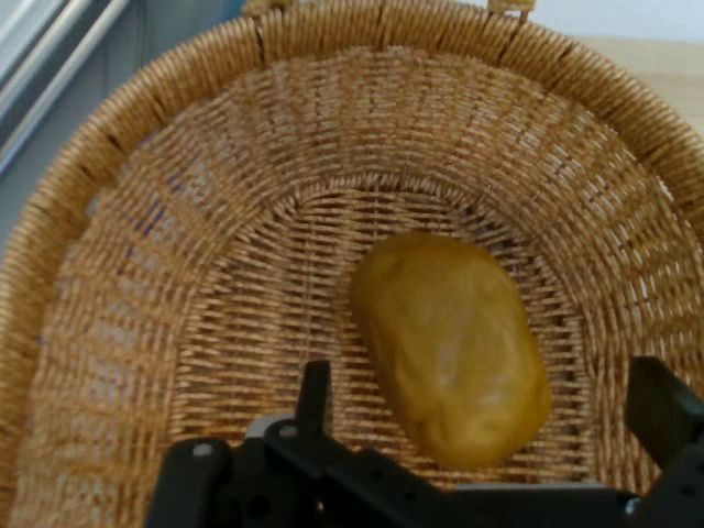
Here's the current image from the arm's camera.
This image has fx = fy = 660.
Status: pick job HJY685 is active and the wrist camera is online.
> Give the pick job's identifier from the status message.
Pick job HJY685
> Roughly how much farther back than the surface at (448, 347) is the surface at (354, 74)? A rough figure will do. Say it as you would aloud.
two inches
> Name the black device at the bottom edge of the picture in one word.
Gripper
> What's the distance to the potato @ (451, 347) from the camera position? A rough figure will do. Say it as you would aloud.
nine inches
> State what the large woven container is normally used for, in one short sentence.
It is normally used for holding or carrying things.
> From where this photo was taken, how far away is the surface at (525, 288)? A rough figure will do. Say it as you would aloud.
eleven inches
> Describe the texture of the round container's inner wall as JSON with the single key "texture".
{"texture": "woven"}
